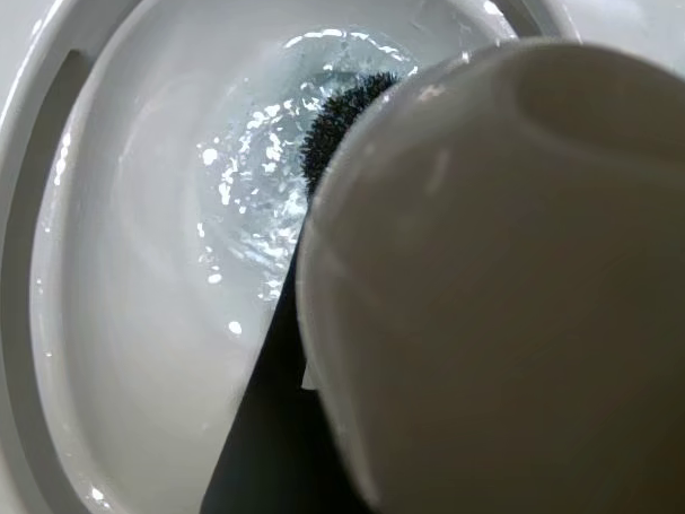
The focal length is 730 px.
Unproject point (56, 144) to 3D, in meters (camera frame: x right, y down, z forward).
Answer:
(-0.161, -0.064, 0.409)

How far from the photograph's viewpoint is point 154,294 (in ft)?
1.59

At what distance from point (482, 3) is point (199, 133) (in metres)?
0.20

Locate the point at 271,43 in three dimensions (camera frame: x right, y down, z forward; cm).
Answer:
(-4.8, -14.2, 47.9)

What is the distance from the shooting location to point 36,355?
405 mm

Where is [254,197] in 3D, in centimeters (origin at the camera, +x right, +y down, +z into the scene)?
(-6.3, -4.3, 52.0)

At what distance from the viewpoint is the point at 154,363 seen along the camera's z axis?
1.561 ft

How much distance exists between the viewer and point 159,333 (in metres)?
0.48

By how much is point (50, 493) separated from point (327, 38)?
1.062 feet

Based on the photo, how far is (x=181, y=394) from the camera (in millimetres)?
477

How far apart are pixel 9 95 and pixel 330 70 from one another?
0.23m

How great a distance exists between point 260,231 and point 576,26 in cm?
26.0

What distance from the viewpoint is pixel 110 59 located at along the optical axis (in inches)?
16.24

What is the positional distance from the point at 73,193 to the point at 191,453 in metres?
0.17

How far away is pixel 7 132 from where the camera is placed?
356 mm

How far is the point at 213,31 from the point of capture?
17.67 inches

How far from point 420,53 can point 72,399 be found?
303 mm

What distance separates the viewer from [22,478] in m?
0.37
